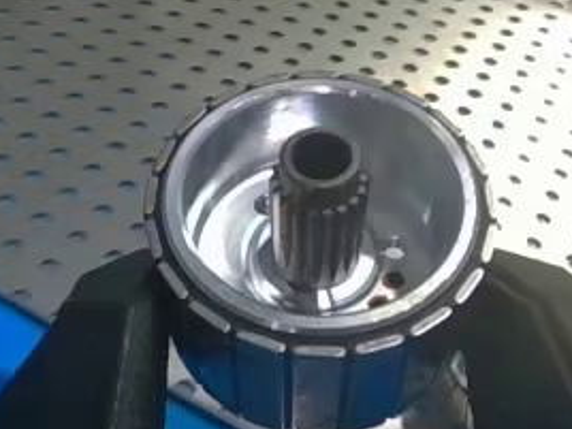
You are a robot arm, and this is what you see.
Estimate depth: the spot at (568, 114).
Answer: 0.373 metres
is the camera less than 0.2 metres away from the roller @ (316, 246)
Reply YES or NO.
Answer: YES
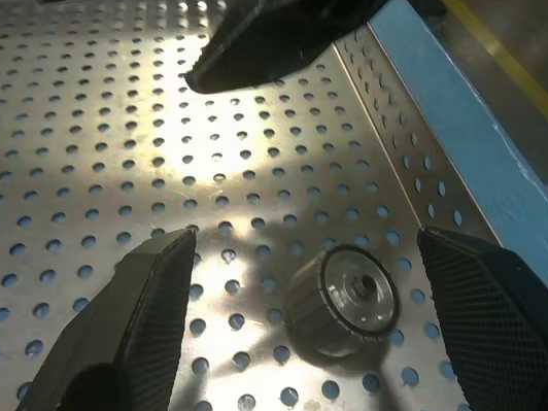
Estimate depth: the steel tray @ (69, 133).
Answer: 0.213 metres
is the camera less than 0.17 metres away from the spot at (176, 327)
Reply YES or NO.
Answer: YES
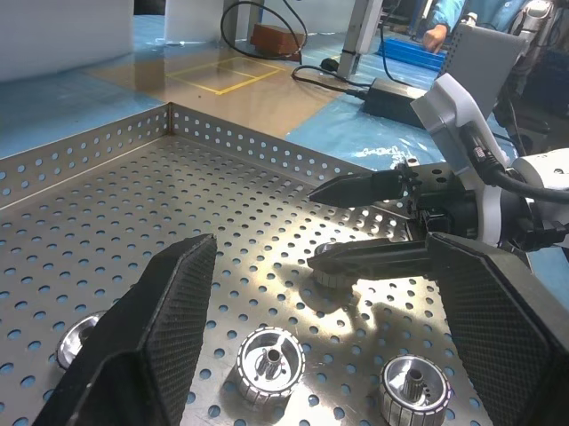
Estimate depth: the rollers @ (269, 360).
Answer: 0.175 metres
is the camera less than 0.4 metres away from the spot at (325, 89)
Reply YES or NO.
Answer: NO
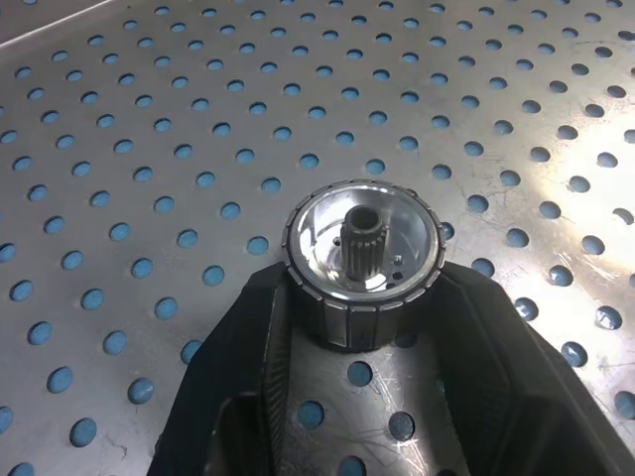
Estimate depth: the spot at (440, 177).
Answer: 0.123 metres
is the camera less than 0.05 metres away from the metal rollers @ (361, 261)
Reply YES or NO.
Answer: NO
